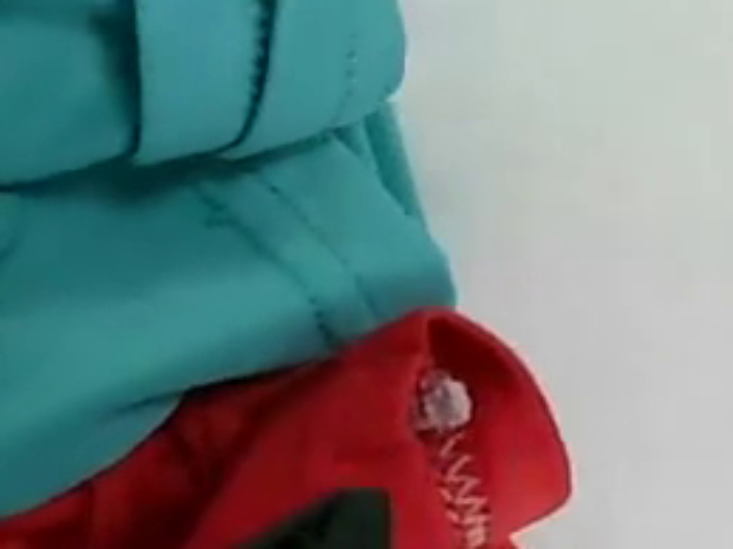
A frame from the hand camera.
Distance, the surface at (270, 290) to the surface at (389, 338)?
1.8 cm.
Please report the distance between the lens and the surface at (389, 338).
15.7 cm.
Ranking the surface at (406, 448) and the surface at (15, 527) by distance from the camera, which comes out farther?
The surface at (15, 527).
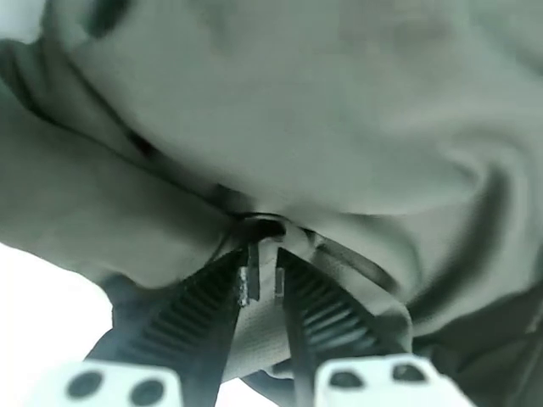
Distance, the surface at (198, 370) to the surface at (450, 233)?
10.8 cm.
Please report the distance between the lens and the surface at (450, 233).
14.6 cm.
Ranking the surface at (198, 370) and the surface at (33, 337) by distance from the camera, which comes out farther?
The surface at (33, 337).
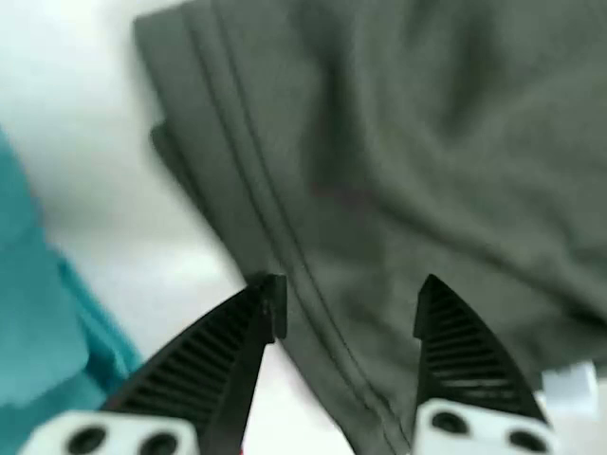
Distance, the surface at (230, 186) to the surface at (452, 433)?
8.4 cm.
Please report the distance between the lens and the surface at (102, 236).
12.9 cm.
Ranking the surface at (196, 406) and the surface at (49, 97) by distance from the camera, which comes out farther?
The surface at (49, 97).
